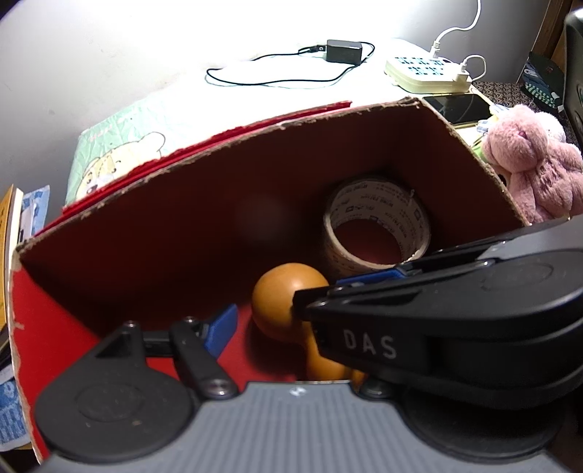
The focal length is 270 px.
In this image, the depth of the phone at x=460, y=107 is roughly 36 cm.
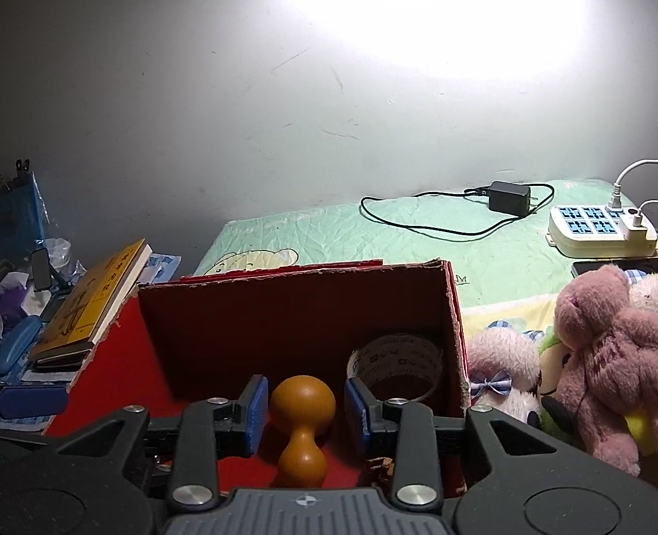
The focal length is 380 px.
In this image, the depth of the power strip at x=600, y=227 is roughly 43 cm.
